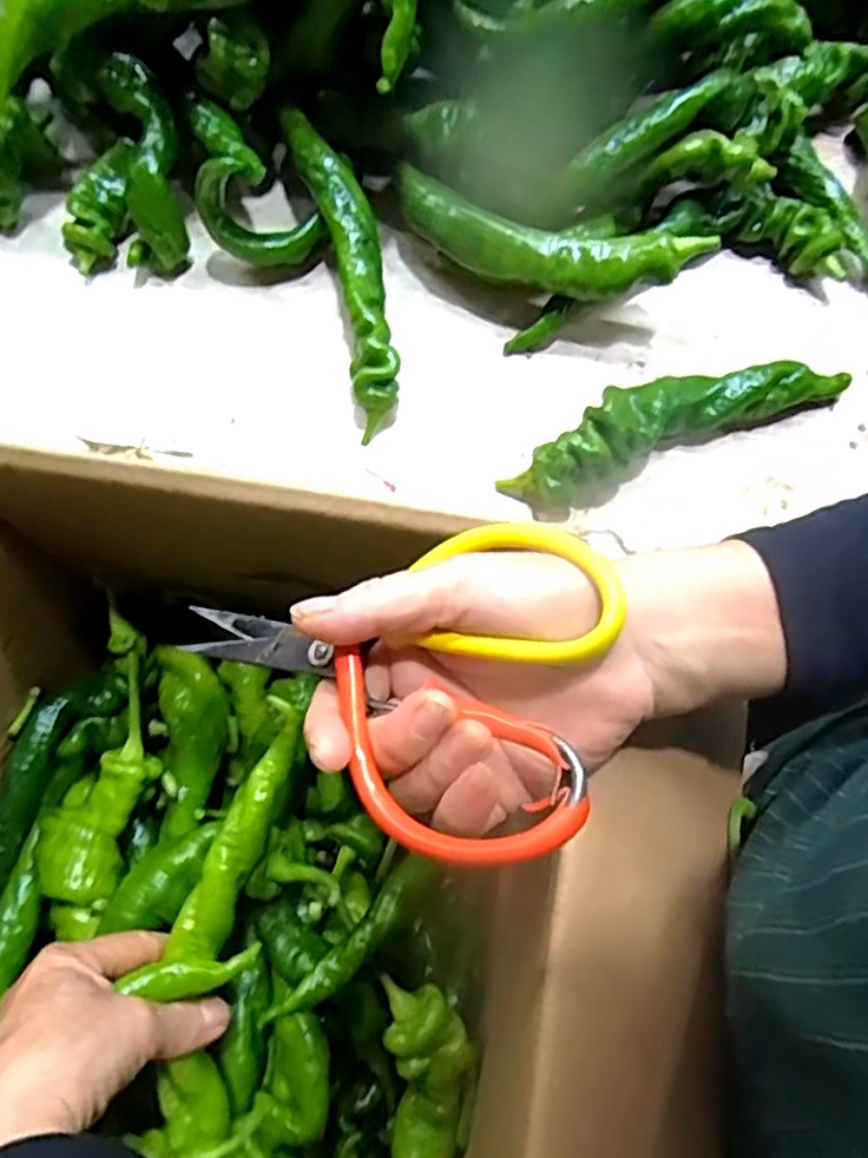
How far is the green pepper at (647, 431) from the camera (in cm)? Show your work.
Opposite edges: (495, 487), (806, 365)
Real size ~ 20.3 cm
Size in pixels = sqrt((806 - 495)**2 + (487 - 365)**2) = 334 px
Focal length ~ 750 px
Depth = focal length * real size / size in pixels = 750 * 20.3 / 334 = 45.6 cm
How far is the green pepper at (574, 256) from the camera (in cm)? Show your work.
Opposite edges: (398, 176), (719, 248)
Real size ~ 20.2 cm
Size in pixels = sqrt((719 - 398)**2 + (248 - 176)**2) = 329 px
Depth = focal length * real size / size in pixels = 750 * 20.2 / 329 = 46.0 cm
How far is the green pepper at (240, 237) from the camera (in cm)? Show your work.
Opposite edges: (196, 178), (314, 255)
Real size ~ 8.9 cm
Size in pixels = sqrt((314 - 196)**2 + (255 - 178)**2) = 141 px
Depth = focal length * real size / size in pixels = 750 * 8.9 / 141 = 47.3 cm
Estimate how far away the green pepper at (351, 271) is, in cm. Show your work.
Opposite edges: (290, 106), (377, 434)
Real size ~ 21.6 cm
Size in pixels = sqrt((377 - 290)**2 + (434 - 106)**2) = 339 px
Depth = focal length * real size / size in pixels = 750 * 21.6 / 339 = 47.8 cm
